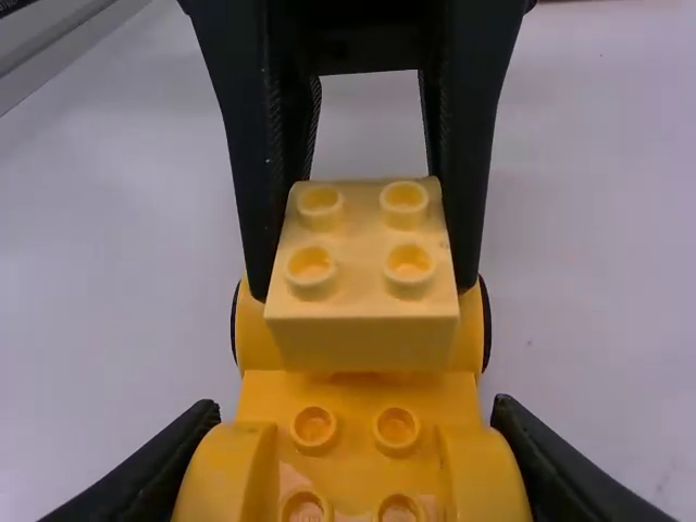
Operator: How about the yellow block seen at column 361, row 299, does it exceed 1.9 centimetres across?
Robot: Yes.
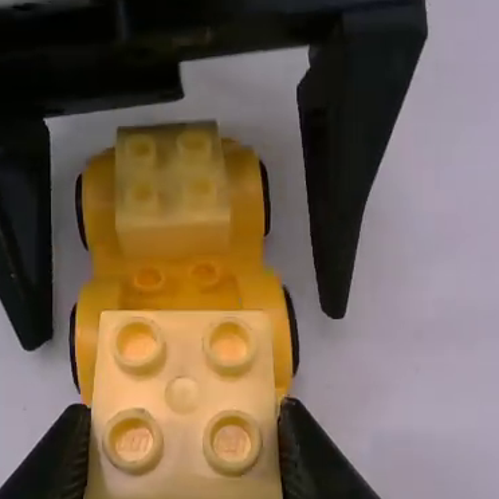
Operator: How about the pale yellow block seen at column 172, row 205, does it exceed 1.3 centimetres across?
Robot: Yes.
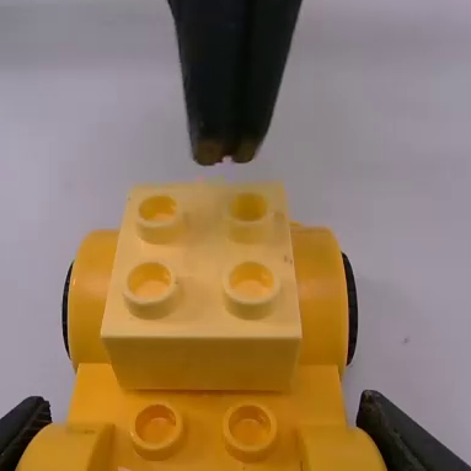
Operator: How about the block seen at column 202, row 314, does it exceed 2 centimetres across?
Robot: Yes.
